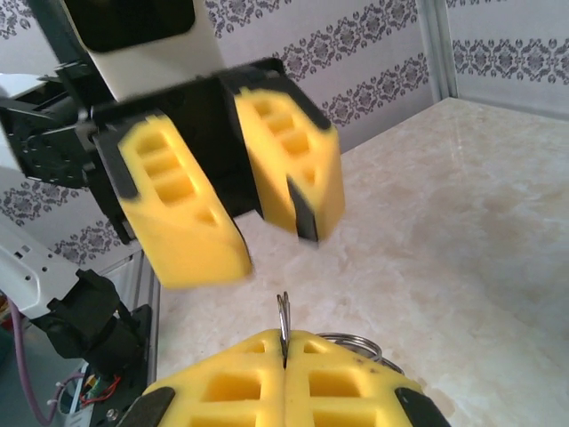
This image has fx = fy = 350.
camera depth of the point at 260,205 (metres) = 0.156
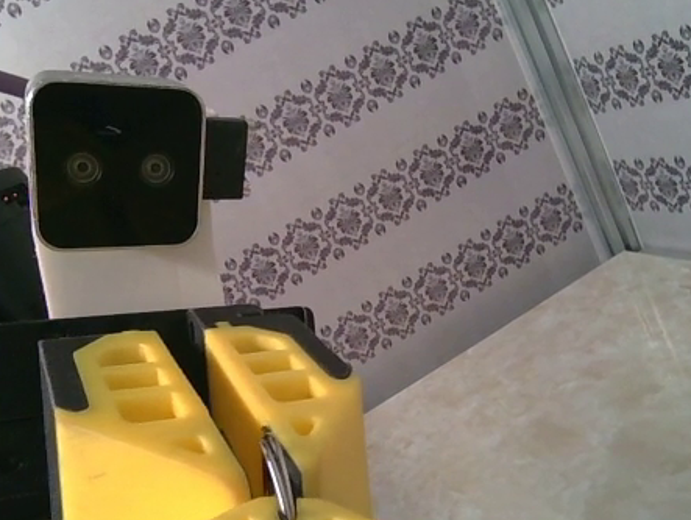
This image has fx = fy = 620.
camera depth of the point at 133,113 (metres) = 0.149
